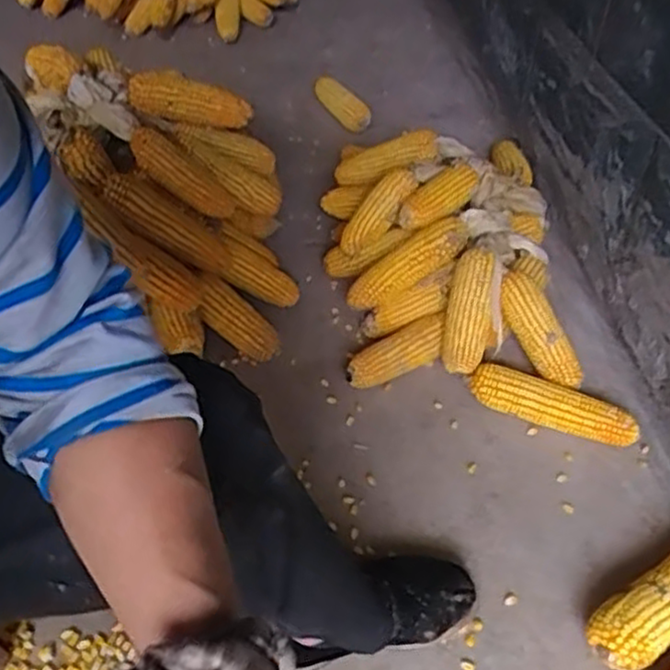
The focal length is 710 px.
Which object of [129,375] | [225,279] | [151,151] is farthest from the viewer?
[225,279]

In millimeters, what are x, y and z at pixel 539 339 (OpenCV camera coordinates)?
(271, 6, 943)

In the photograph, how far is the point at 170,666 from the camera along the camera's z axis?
9.51 inches

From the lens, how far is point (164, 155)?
904mm

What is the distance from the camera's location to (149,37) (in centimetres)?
178.4

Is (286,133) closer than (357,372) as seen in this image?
No

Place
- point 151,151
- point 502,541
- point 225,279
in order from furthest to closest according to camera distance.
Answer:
point 225,279 > point 151,151 > point 502,541

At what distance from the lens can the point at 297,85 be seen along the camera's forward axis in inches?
62.27

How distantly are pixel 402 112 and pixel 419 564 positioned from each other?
1.003m

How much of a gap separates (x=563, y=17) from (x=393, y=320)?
1.628ft

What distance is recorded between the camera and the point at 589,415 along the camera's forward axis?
0.877 m

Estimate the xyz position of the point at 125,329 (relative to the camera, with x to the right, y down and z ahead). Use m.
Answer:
(-0.091, -0.002, 0.311)

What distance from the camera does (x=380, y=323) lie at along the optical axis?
1.013 m

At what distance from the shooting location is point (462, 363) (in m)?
0.951

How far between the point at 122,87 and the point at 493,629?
2.670 feet

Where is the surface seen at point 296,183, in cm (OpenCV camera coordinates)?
(-7.6, -30.0, 140.8)

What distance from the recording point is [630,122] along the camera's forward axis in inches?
34.86

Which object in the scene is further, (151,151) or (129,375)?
(151,151)

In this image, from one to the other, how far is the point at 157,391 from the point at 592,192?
2.771 ft

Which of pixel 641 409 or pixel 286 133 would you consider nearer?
pixel 641 409

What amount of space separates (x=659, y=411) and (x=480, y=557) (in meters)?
0.323

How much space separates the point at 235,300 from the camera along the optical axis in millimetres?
974

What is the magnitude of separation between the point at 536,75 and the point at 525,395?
21.46 inches
